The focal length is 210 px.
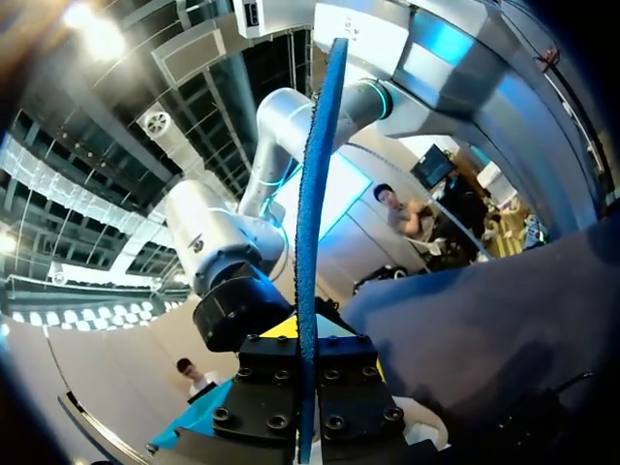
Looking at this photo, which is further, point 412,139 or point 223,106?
point 223,106

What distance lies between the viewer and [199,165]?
422.9 centimetres

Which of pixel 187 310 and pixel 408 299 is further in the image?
pixel 187 310

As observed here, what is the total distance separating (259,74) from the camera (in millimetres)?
3537

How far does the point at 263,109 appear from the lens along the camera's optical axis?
36.7 centimetres

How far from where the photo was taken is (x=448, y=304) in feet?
0.983

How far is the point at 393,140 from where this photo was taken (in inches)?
101.21

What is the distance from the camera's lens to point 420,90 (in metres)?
0.311

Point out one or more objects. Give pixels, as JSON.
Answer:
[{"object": "insole", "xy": [310, 213]}]

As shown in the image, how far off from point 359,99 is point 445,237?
1.517 metres

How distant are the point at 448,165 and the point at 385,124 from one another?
1886mm

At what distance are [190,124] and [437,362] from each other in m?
5.246

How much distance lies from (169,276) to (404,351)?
7551mm

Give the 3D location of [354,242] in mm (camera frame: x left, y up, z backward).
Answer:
(-486, -58, -2156)

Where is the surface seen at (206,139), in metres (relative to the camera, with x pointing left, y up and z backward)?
(2.534, 2.423, -4.245)

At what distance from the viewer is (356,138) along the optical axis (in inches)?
96.88

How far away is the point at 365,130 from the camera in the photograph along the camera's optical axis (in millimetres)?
2555

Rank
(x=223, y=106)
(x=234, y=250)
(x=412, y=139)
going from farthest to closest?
(x=223, y=106) → (x=412, y=139) → (x=234, y=250)
